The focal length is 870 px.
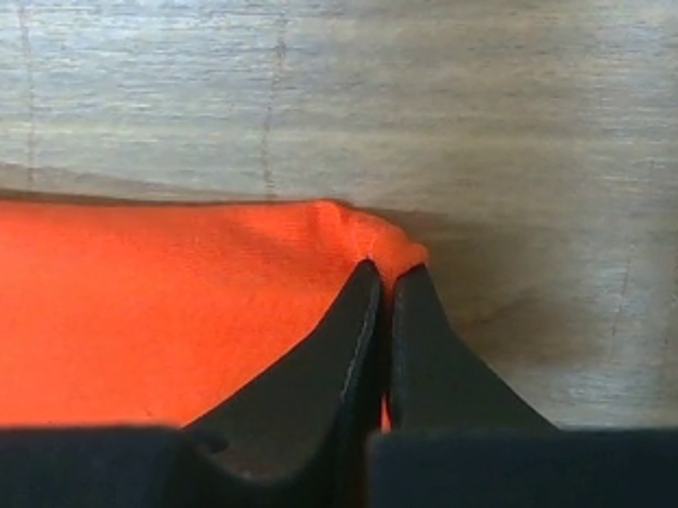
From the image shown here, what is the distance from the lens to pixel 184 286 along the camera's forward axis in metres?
0.162

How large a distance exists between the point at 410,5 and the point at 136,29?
0.049m

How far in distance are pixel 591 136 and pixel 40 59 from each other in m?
0.099

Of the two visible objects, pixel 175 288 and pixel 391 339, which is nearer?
pixel 391 339

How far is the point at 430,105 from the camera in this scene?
14.7 cm

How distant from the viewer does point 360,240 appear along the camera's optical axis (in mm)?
152

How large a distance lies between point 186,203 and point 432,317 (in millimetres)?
63

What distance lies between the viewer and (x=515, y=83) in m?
0.142

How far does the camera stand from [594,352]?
155mm

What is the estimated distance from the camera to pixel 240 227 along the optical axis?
15.8 centimetres

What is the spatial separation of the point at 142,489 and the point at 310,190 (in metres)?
0.122

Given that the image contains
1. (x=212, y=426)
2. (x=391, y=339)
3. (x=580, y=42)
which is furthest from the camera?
(x=580, y=42)

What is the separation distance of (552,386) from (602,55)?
61 millimetres

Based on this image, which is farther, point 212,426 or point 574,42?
point 574,42

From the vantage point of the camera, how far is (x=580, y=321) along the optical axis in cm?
15.3

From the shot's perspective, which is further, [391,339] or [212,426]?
[391,339]

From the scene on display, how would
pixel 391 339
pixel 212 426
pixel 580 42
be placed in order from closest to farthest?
pixel 212 426 → pixel 391 339 → pixel 580 42

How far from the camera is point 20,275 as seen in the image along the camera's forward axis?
6.61 inches

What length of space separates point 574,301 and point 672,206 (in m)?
0.024

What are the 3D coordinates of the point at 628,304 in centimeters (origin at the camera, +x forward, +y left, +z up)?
(15.1, -5.2, -0.9)

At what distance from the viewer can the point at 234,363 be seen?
0.543 ft

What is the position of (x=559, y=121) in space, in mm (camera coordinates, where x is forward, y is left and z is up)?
(143, -38, 23)

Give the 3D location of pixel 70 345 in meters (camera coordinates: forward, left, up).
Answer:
(0.171, 0.050, -0.017)
